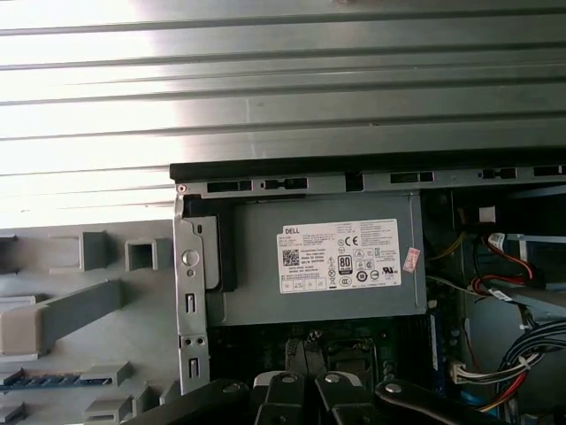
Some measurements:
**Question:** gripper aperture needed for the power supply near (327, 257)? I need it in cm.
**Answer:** 7.8cm

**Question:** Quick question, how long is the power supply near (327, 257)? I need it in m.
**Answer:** 0.117m

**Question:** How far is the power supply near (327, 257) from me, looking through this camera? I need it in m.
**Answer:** 0.222m

